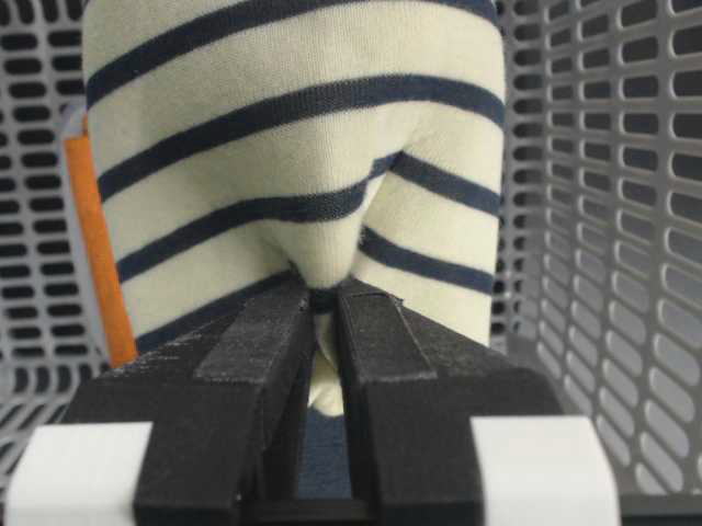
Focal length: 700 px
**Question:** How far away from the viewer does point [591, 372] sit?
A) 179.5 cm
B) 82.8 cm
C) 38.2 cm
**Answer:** C) 38.2 cm

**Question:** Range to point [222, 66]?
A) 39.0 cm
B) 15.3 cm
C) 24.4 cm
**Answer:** B) 15.3 cm

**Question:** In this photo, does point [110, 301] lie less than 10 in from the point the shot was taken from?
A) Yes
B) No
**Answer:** B) No

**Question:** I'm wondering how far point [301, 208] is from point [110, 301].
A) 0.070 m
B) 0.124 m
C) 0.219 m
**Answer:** C) 0.219 m

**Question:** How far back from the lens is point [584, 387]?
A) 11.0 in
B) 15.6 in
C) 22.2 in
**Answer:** B) 15.6 in

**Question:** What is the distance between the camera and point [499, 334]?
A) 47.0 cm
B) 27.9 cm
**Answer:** A) 47.0 cm

